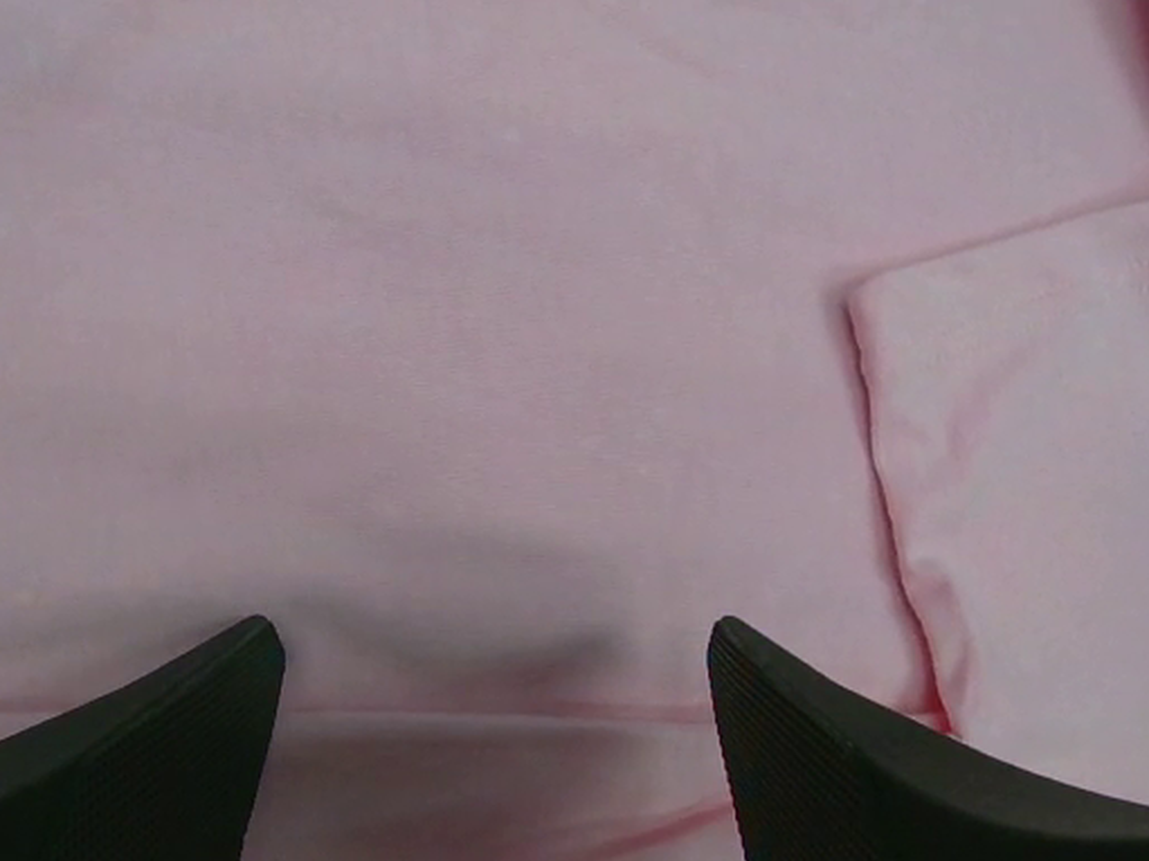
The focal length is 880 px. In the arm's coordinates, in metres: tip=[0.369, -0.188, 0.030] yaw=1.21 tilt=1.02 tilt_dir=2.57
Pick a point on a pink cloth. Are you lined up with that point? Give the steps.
Pink cloth: pixel (396, 318)
Spot straight below the gripper: (463, 639)
Gap right in the image ≈ -0.014 m
Gap up in the image ≈ 0.060 m
Image right, in the arm's axes = (cos(yaw), sin(yaw)) = (cos(1.21), sin(1.21)) = (0.353, 0.936)
Image up, in the arm's axes = (-sin(yaw), cos(yaw)) = (-0.936, 0.353)
Move = gap right × image right + gap up × image up = -0.014 × (0.353, 0.936) + 0.060 × (-0.936, 0.353) = (-0.061, 0.008) m
Target = tip + move = (0.369, -0.188) + (-0.061, 0.008) = (0.308, -0.180) m
Length of the move = √((-0.061)² + 0.008²) = 0.062 m
Lined up (within 0.02 m)? 0.062 ≥ 0.02, so no
